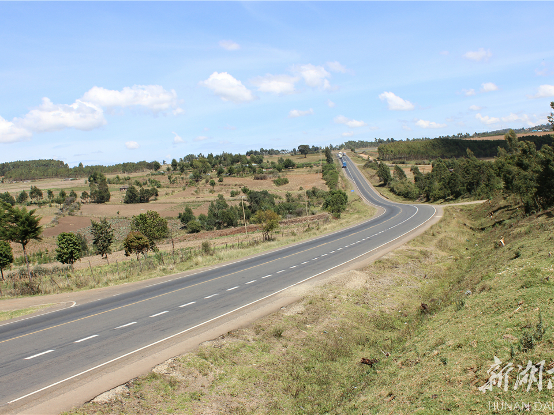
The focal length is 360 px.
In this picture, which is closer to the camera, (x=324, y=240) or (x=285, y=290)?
(x=285, y=290)

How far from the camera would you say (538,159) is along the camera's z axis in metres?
30.3

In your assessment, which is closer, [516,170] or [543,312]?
[543,312]

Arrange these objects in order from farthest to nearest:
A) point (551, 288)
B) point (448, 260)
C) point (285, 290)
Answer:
point (448, 260) > point (285, 290) > point (551, 288)

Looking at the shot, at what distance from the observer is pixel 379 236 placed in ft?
123

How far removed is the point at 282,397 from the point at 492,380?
4729mm

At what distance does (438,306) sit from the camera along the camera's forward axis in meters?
14.4

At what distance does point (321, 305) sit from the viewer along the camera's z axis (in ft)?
50.0

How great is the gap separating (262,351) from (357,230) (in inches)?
1381

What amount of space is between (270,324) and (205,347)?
2.92 metres

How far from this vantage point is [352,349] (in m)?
11.8

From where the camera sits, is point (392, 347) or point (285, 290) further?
point (285, 290)

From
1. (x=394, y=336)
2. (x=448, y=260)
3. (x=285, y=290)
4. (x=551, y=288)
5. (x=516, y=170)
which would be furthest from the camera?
(x=516, y=170)

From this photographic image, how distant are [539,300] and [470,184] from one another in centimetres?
6680

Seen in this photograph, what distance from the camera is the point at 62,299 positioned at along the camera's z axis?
810 inches

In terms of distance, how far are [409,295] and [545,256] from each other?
5.83m

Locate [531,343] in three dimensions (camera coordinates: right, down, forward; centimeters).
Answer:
(510, 274, 736)

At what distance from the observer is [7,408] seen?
7.70 meters

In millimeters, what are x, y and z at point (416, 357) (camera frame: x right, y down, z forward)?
(3672, 3956, 9560)

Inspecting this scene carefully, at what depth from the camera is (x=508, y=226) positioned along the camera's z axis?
30.7 meters

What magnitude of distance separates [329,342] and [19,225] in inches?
1100

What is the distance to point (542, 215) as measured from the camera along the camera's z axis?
1058 inches

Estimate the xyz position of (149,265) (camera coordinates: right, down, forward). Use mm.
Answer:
(-10487, 4785, 29389)
